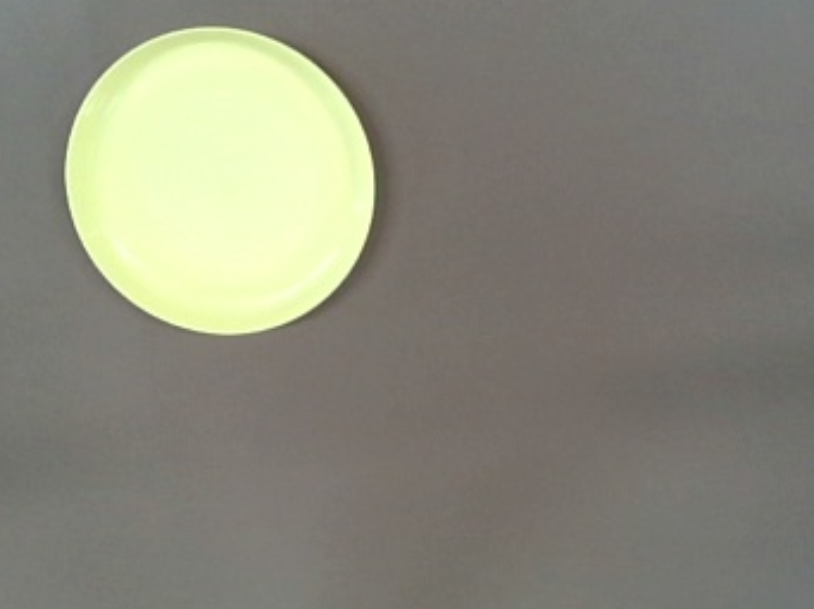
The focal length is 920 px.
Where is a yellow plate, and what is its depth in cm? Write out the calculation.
Position in the image: (222, 191)
Endpoints: (67, 180), (372, 180)
Span in pixels = 372 - 67 = 305 px
Real span ≈ 18.5 cm
Depth = focal length × real span / span in pixels = 920 × 18.5 / 305 = 55.8 cm
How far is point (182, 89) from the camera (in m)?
0.55
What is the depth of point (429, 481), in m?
0.63
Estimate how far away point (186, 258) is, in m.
0.58
